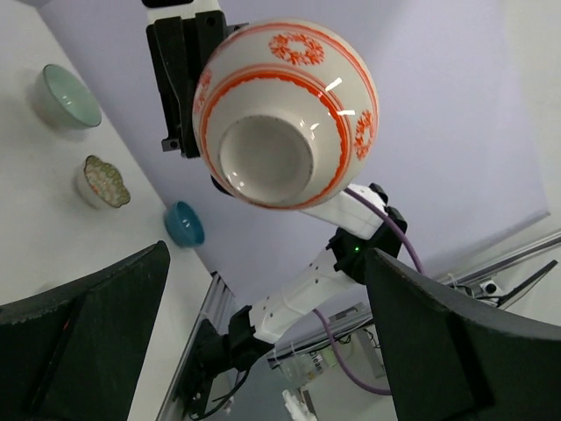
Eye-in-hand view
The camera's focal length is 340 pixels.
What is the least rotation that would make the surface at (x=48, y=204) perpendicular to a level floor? 90°
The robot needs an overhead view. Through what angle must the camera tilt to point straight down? 81°
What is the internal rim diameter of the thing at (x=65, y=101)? 104 mm
